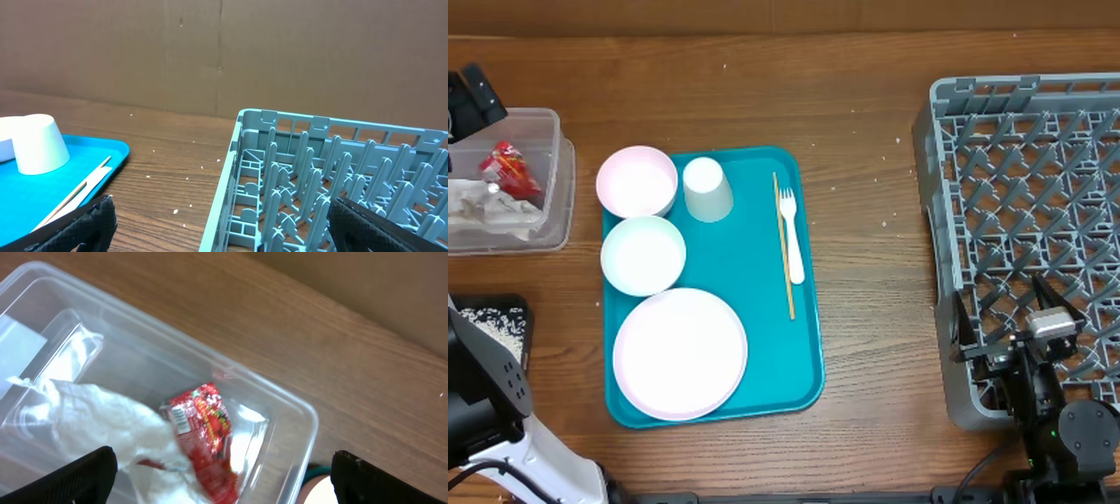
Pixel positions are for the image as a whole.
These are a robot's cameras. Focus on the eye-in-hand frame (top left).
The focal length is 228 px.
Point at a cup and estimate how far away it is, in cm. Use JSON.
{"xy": [38, 143], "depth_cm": 36.8}
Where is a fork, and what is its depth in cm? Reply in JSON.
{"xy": [77, 189], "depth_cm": 34.0}
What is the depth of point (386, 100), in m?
0.547
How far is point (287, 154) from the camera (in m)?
0.441
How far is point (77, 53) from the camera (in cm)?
65.7
